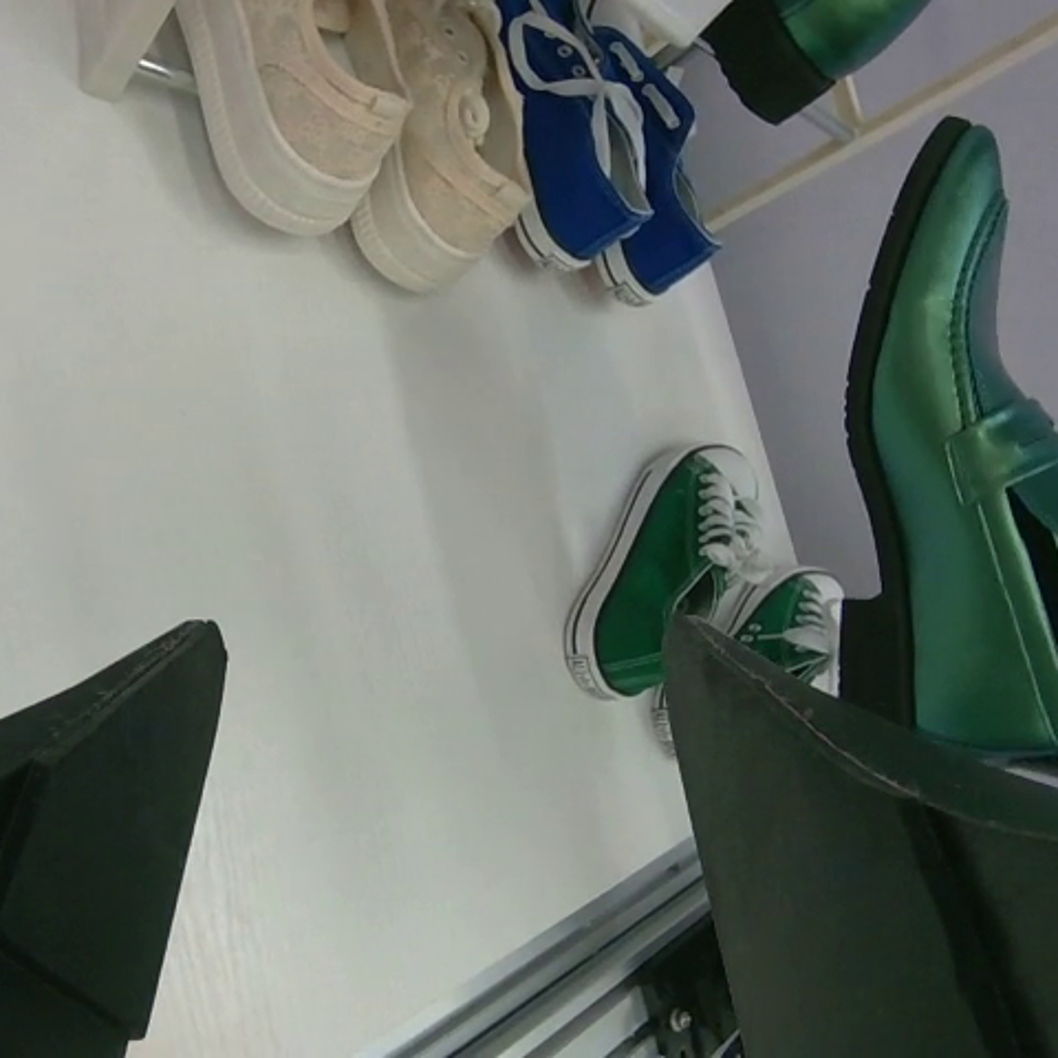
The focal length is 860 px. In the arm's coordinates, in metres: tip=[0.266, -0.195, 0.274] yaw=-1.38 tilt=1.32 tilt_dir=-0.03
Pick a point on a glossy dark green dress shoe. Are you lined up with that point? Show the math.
Glossy dark green dress shoe: at (783, 49)
Spot straight below the gripper: (25, 764)
Error right in the image ≈ 0.242 m
Error up in the image ≈ 0.348 m
Image right, in the arm's axes = (cos(yaw), sin(yaw)) = (cos(-1.38), sin(-1.38)) = (0.190, -0.982)
Image up, in the arm's axes = (-sin(yaw), cos(yaw)) = (0.982, 0.190)
Move = error right × image right + error up × image up = 0.242 × (0.190, -0.982) + 0.348 × (0.982, 0.190) = (0.388, -0.172) m
New position = tip + move = (0.266, -0.195) + (0.388, -0.172) = (0.654, -0.367) m
Distance to move = √(0.388² + (-0.172)²) = 0.424 m
Lined up (within 0.02 m)? 0.424 ≥ 0.02, so no
